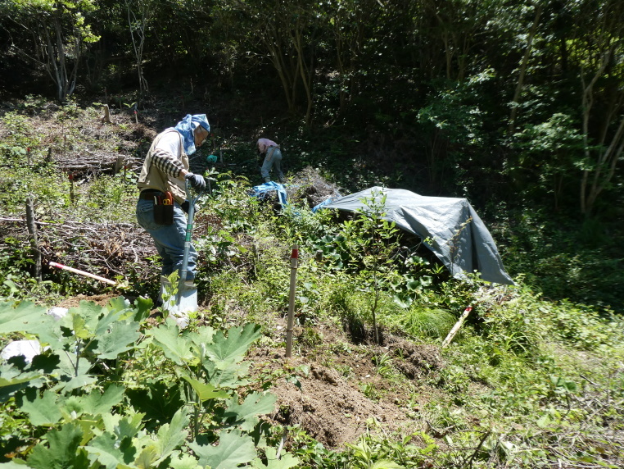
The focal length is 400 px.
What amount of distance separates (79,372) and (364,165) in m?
10.4

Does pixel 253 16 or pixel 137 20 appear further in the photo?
pixel 137 20

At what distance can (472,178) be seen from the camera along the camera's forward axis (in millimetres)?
9928

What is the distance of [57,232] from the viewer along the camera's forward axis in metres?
4.57

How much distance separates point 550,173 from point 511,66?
394cm

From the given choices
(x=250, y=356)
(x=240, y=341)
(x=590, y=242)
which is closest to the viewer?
(x=240, y=341)

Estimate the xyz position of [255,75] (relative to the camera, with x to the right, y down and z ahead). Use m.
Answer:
(-2.14, -6.00, 15.25)

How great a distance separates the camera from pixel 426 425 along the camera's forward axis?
2648 mm

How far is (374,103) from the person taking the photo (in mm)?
12398

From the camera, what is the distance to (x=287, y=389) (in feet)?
8.82

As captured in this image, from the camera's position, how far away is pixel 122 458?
1047 mm

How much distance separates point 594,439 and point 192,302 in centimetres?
313

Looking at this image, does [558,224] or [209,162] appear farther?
[209,162]

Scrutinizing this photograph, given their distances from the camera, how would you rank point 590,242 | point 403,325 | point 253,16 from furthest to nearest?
point 253,16 → point 590,242 → point 403,325

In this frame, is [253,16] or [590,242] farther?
[253,16]

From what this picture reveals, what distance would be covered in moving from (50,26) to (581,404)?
17557 millimetres

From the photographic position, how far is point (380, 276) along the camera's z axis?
4545 millimetres

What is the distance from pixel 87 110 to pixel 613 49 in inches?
536

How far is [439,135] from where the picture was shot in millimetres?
10358

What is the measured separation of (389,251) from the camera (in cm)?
396

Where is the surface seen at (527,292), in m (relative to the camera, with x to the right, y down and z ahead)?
(2.74, 0.73, 5.08)

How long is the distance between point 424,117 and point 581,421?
8.55 m

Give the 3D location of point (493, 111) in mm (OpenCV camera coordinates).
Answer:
(4692, -3184, 10403)
